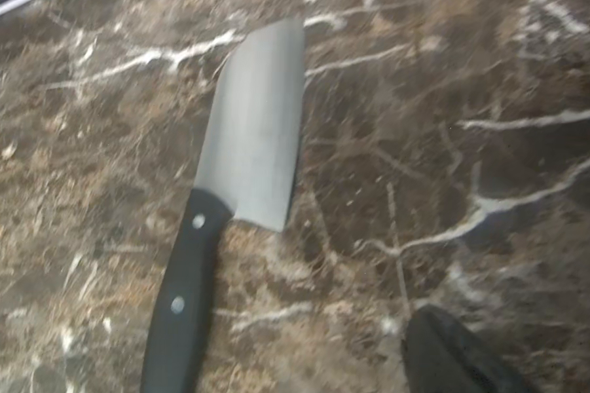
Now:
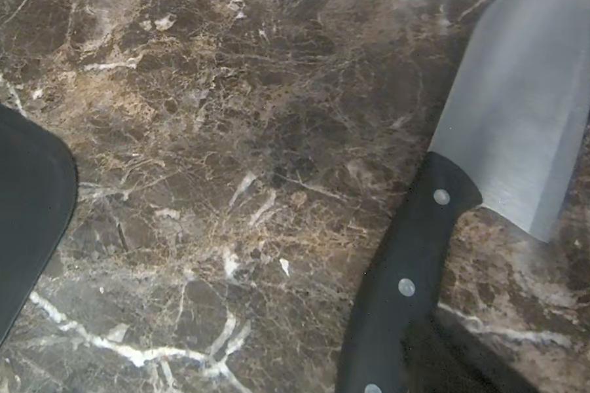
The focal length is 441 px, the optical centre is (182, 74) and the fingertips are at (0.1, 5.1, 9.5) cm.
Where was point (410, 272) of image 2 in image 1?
[180, 291]
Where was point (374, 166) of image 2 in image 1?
[165, 214]
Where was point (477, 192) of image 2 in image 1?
[227, 207]
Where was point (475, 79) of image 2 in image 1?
[221, 119]
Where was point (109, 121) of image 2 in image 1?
out of view
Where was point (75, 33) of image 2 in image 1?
out of view
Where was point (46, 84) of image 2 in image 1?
out of view
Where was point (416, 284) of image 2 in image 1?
[185, 300]
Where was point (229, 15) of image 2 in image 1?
[55, 128]
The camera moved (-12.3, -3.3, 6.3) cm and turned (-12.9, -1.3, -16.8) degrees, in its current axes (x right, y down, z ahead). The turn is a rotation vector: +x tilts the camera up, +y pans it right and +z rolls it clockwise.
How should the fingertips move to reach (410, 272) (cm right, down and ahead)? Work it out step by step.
Match in image 1: (180, 291)
Lens distortion: small
Without the rotation = (180, 291) rotated by (12.9, 1.3, 16.8) degrees = (146, 172)
Parallax in x = 146 - 410 = -264 px
Pixels from centre = 146 - 182 = -36 px
Depth = (focal length × move right - pixels from centre × move ahead) / parallax = (441 × (-12.3) - (-36) × 6.3) / (-264) = (-5424.3 - (-226.8)) / (-264) = -5197.5 / (-264) = 19.7 cm
Right of the camera ≈ 10.2 cm
Down from the camera ≈ 8.2 cm
From the fingertips = (right, down, depth) - fingertips = (10.2, 8.2, 19.7) - (0.1, 5.1, 9.5) = (10.1, 3.1, 10.2) cm
Would the fingertips close on that exact spot? no
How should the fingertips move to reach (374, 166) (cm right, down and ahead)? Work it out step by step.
Match in image 1: (165, 214)
Lens distortion: small
Without the rotation = (165, 214) rotated by (12.9, 1.3, 16.8) degrees = (152, 103)
Parallax in x = 152 - 374 = -222 px
Pixels from centre = 152 - 182 = -30 px
Depth = (focal length × move right - pixels from centre × move ahead) / parallax = (441 × (-12.3) - (-30) × 6.3) / (-222) = (-5424.3 - (-189)) / (-222) = -5235.3 / (-222) = 23.6 cm
Right of the camera ≈ 10.3 cm
Down from the camera ≈ 4.6 cm
From the fingertips = (right, down, depth) - fingertips = (10.3, 4.6, 23.6) - (0.1, 5.1, 9.5) = (10.2, -0.5, 14.1) cm
Would the fingertips close on that exact spot? no
